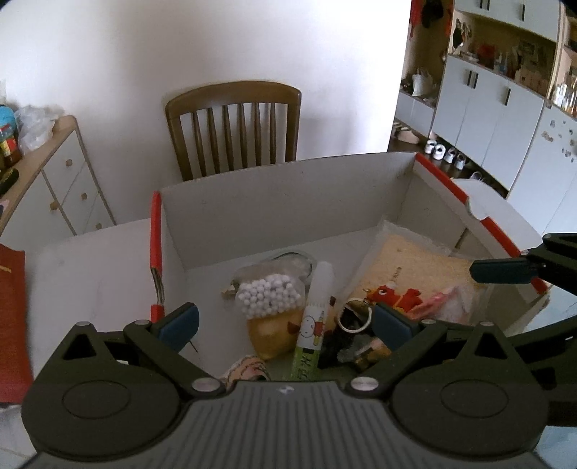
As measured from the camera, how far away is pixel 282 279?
0.626 ft

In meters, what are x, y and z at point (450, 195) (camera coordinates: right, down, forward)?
(0.169, -0.045, 0.234)

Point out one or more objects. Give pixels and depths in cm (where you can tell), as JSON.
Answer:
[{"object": "metal key ring", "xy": [352, 319]}, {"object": "pale worktop", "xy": [90, 274], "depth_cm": 27.3}, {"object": "red plush fish charm", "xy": [395, 298], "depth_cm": 19.4}, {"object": "white tube", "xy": [316, 307], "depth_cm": 19.1}, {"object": "yellow packet", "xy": [272, 334], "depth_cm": 19.1}, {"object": "white cardboard box", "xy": [274, 209], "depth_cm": 26.3}]

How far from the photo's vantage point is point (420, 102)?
2124 mm

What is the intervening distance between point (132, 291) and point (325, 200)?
23.3 cm

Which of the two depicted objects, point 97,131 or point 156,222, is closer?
point 156,222

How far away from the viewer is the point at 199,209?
0.768 feet

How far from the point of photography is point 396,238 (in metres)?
0.229

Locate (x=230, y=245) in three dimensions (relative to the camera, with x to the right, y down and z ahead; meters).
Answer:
(-0.056, 0.005, 0.276)

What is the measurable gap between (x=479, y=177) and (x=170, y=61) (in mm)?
2319

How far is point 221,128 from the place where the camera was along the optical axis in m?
0.892

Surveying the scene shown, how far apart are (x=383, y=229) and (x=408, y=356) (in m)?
0.191

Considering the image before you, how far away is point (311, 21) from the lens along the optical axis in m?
0.697

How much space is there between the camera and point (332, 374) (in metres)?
0.196

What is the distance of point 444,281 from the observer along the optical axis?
185mm

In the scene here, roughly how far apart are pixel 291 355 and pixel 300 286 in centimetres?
6.1

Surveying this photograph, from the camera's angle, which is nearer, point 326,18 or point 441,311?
point 441,311

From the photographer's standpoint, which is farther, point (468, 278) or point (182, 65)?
point (182, 65)
